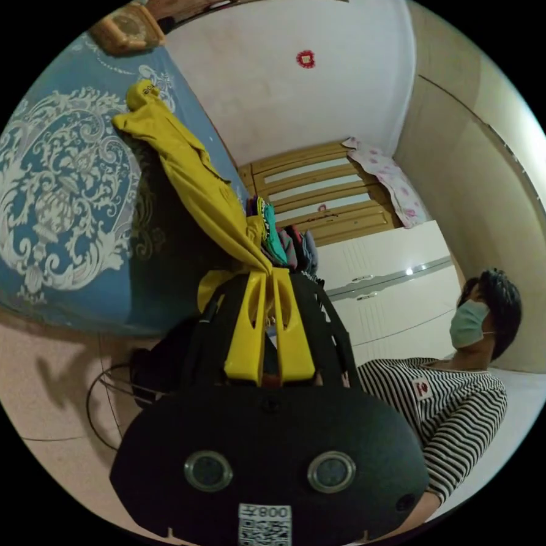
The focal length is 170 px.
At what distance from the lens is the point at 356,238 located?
2331mm

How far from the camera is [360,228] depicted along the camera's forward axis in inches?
94.19

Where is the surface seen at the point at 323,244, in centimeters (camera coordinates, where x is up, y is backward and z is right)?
(41.8, -245.3, 74.1)

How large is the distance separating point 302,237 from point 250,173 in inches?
85.37

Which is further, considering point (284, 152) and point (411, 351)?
point (284, 152)

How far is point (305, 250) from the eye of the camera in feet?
6.381

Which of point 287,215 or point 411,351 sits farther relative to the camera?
point 287,215

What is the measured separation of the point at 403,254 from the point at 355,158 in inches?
80.16

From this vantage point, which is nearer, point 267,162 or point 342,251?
point 342,251

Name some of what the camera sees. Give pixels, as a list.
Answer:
- yellow garment [188,172]
- bed [53,221]

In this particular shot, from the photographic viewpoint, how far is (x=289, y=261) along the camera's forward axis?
1848 mm

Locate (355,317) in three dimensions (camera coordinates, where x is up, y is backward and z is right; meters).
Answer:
(-0.577, -2.036, 1.062)

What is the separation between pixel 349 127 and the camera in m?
2.508

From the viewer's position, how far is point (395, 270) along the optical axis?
2060mm

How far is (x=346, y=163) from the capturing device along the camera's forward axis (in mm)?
2758

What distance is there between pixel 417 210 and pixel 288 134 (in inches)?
107.37

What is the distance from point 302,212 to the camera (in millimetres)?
2722

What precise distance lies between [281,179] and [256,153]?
2.957ft
